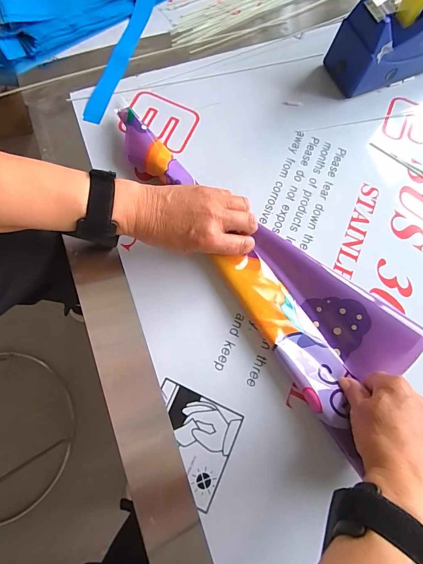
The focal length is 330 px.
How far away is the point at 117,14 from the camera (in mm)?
434

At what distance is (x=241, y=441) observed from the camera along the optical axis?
1.116ft

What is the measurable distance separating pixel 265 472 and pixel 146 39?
558 mm

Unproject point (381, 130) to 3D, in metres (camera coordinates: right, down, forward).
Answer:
(0.224, -0.201, 0.414)

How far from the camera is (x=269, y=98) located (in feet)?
1.375

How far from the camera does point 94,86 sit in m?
0.420

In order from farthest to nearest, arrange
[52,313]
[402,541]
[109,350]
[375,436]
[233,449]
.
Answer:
[52,313]
[109,350]
[233,449]
[375,436]
[402,541]

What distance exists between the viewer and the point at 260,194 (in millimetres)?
389

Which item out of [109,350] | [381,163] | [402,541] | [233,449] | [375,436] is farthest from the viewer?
[109,350]

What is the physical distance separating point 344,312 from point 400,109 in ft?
0.967

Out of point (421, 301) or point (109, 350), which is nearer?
point (421, 301)

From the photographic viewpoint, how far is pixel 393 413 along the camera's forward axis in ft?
0.870

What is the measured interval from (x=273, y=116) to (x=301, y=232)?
6.52 inches

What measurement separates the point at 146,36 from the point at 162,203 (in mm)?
309

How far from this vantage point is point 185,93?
16.45 inches

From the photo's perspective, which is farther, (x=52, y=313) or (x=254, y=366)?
(x=52, y=313)

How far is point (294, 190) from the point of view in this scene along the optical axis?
39.4 centimetres

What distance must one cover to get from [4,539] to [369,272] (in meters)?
0.896

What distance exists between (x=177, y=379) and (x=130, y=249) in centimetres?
15.3

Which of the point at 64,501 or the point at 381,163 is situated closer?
the point at 381,163

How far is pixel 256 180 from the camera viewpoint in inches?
15.47

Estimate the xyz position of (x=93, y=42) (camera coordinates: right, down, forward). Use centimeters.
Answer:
(-16.5, -33.5, 43.1)

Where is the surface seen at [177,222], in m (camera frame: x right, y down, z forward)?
(-0.032, -0.056, 0.300)
